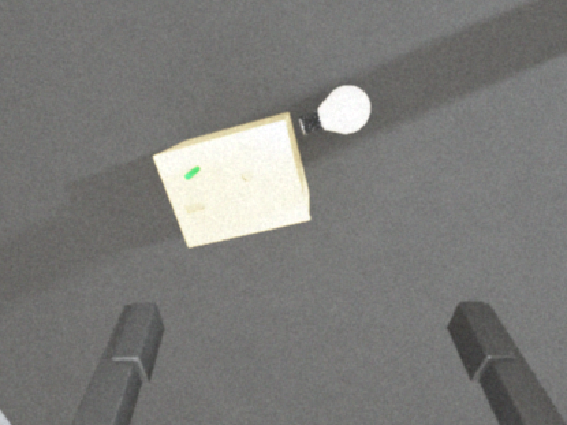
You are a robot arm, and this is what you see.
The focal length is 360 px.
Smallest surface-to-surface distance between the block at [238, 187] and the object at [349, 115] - 0.8 centimeters
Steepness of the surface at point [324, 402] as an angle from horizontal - 0°
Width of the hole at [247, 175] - 0.8 centimeters
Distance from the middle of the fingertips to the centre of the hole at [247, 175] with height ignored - 4.2 centimeters
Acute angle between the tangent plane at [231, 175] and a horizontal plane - 0°
